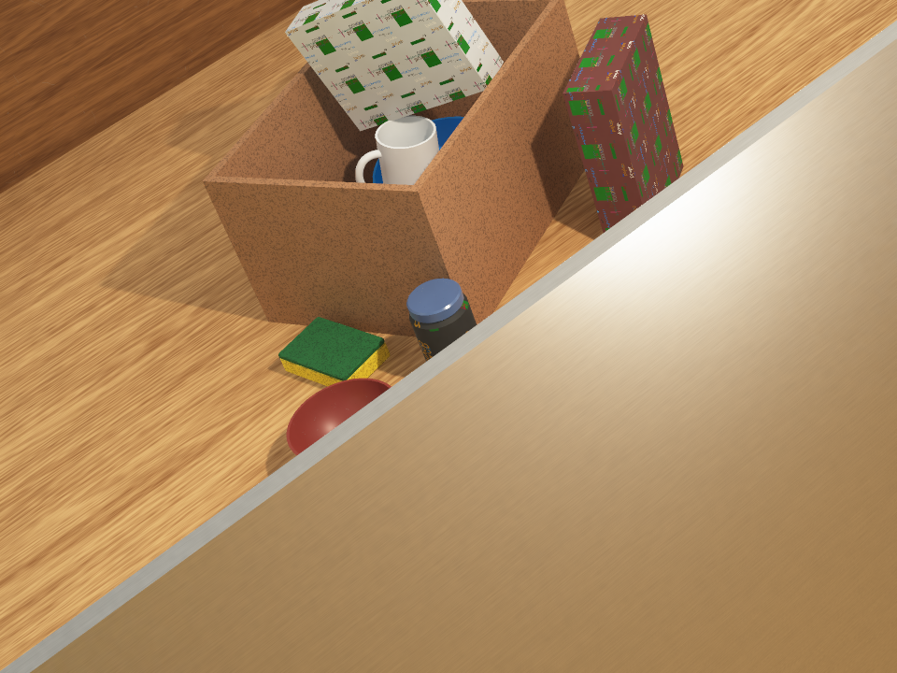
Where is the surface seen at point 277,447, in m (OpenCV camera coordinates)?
(-0.195, 0.126, 1.815)

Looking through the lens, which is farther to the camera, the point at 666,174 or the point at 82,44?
the point at 82,44

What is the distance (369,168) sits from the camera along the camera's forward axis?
215.2cm

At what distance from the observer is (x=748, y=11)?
224.2cm

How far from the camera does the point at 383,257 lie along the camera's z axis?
5.979ft

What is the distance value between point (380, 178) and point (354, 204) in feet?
0.917

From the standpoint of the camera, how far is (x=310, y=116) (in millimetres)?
2028

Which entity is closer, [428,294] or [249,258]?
[428,294]

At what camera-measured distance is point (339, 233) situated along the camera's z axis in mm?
1828

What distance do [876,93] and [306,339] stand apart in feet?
2.580

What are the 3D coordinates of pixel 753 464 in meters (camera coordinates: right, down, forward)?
(0.282, 0.118, 1.474)

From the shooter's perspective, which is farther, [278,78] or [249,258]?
[278,78]

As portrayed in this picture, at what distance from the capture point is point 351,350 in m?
1.864

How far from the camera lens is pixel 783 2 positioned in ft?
7.328

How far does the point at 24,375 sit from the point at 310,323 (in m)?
0.418

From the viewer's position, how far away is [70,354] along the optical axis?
2.083m

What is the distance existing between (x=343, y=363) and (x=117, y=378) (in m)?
0.337
